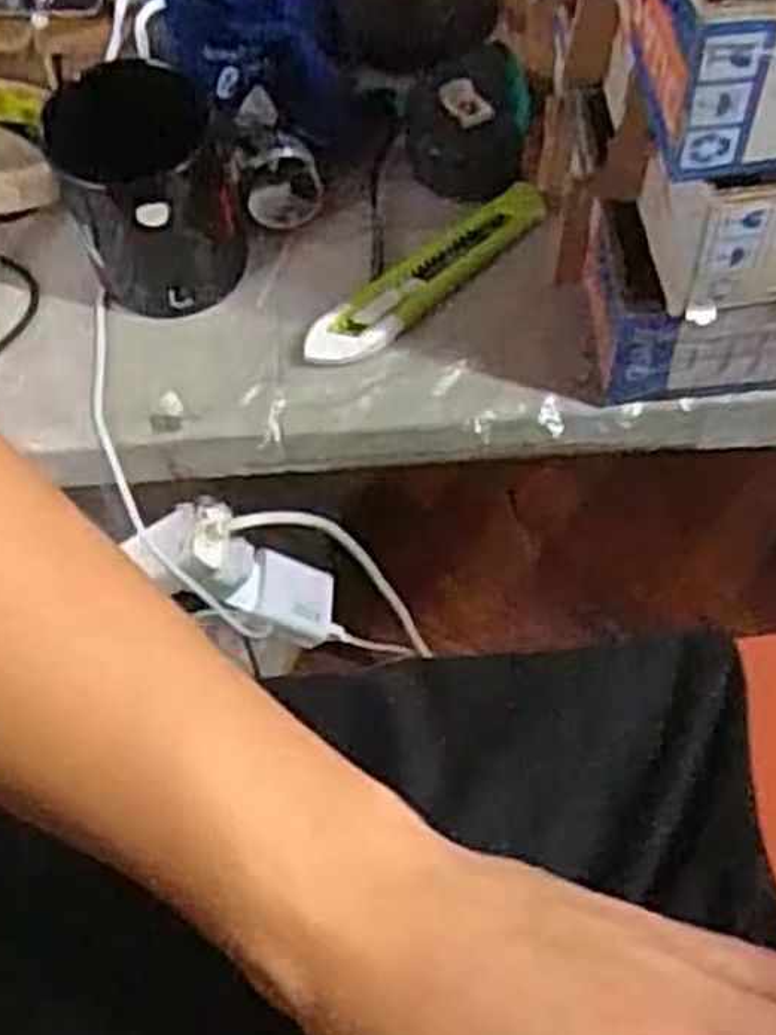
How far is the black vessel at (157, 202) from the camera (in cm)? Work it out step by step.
Endpoints: (101, 62), (197, 314)
Real span: about 13.3 cm
Apparent span = sqrt((197 - 101)^2 + (314 - 62)^2) = 270 px
Focal length: about 1160 px
Distance from the camera = focal length * real span / apparent span = 1160 * 13.3 / 270 = 57.1 cm
